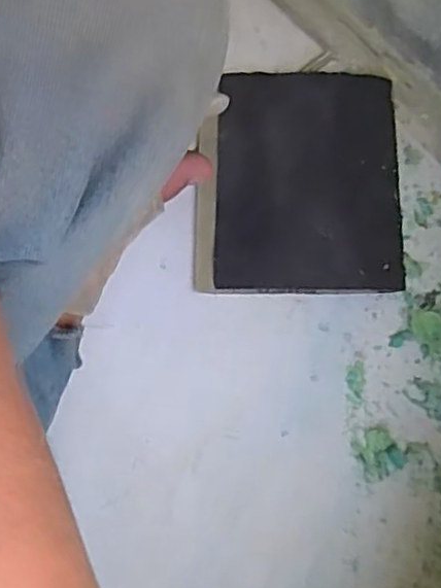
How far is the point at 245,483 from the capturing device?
1.250ft

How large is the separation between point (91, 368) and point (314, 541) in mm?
148

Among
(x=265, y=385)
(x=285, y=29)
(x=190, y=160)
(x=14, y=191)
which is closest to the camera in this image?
(x=14, y=191)

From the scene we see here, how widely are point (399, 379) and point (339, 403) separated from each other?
36mm

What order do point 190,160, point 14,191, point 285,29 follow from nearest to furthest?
point 14,191, point 190,160, point 285,29

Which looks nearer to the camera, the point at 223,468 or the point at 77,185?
the point at 77,185

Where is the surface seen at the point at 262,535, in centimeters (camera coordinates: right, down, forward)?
(2.2, 12.4, 37.6)

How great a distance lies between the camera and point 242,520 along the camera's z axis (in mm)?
379

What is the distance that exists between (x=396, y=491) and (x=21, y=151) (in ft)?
0.893

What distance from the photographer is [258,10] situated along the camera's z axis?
0.445 m

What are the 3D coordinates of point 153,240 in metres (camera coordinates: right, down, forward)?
(-0.038, -0.032, 0.397)

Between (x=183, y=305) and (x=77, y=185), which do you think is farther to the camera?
(x=183, y=305)

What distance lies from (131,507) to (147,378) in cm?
6.6

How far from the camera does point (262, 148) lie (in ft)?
1.321

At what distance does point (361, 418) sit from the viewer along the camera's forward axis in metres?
0.385

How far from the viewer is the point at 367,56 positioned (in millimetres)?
433

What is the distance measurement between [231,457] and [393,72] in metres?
0.253

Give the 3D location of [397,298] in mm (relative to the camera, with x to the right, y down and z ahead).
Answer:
(102, 2, 400)

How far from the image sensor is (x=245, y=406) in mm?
386

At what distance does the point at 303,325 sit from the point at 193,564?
0.136 m

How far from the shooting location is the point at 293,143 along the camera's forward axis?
40.1cm

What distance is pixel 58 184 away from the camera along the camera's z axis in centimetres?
21.3

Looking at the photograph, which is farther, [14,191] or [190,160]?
[190,160]
